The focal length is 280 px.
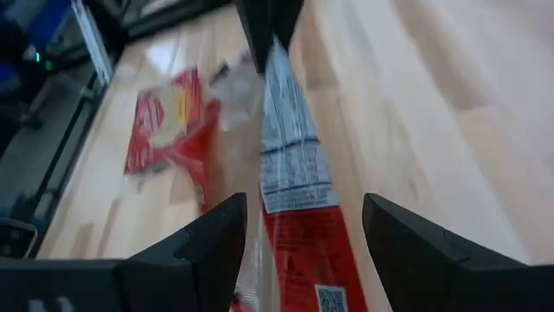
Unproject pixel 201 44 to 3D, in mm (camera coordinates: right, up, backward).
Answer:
(-136, 195, -482)

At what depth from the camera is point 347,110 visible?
0.992 ft

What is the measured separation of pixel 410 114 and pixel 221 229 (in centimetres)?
25.5

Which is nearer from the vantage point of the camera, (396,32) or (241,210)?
(241,210)

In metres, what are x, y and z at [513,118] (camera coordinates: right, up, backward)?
(0.203, 0.034, -0.240)

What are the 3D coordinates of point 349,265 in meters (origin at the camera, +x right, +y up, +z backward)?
(0.024, -0.037, -0.095)

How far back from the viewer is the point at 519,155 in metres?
0.22

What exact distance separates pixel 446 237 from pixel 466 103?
0.24 m

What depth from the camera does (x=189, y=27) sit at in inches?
20.90

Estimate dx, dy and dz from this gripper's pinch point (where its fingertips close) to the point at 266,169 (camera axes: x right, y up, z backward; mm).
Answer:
(-16, 14, -2)

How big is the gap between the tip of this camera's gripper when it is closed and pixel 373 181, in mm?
159

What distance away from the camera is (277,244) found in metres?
0.10

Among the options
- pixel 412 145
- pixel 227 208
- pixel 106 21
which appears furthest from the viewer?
pixel 106 21

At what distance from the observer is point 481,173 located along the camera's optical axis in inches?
8.83

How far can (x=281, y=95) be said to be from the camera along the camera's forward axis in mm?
112

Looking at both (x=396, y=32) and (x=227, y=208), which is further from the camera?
(x=396, y=32)

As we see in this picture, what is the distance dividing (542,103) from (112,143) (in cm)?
50.4

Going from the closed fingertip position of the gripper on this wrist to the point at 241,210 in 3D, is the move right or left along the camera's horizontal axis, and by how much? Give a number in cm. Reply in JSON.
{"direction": "left", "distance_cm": 2.3}

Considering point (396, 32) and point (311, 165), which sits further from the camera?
point (396, 32)

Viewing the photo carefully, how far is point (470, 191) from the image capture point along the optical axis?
220 millimetres

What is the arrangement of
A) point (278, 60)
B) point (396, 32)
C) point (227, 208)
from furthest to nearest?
point (396, 32), point (278, 60), point (227, 208)

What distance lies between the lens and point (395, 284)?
0.269 ft

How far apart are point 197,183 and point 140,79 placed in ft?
0.93

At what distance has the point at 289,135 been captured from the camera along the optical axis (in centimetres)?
10.8

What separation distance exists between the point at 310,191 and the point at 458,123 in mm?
220

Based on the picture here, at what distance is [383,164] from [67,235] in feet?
1.22

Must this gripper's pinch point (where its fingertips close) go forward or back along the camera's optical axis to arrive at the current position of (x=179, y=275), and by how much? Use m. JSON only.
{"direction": "back", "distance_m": 0.059}
